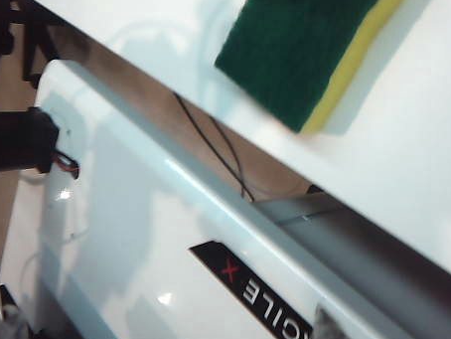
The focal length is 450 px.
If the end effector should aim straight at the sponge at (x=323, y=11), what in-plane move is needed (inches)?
right 2.3, up 0.7
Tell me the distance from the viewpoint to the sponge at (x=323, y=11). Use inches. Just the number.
8.8
